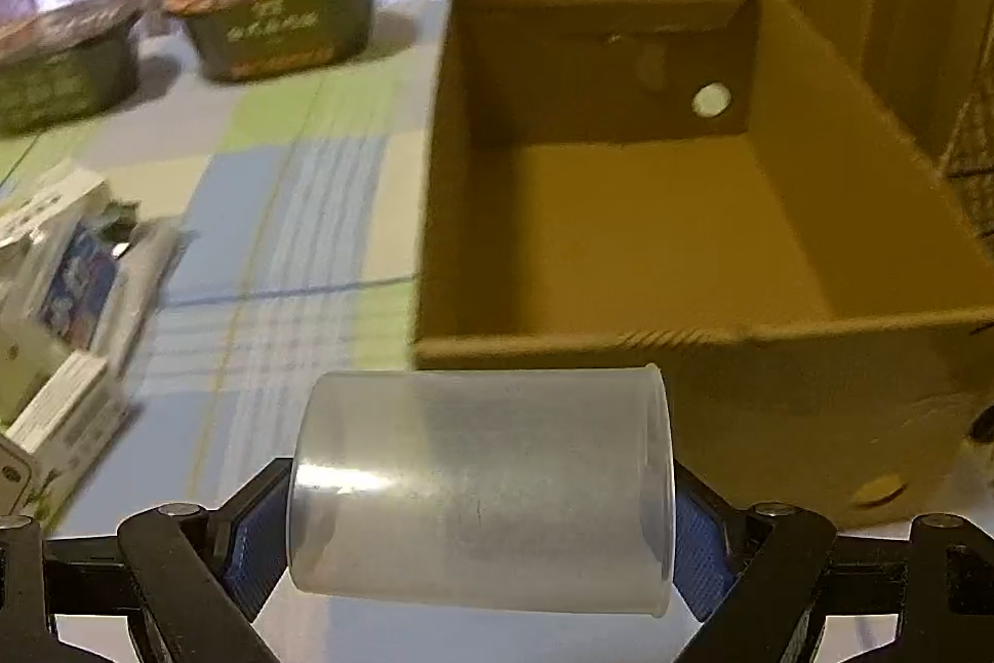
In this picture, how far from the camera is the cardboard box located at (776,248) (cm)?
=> 45.6 cm
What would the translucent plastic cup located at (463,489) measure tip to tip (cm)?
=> 6.4 cm
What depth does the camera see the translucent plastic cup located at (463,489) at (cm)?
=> 12.2 cm
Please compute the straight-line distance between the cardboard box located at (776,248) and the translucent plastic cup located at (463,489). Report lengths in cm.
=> 38.9 cm
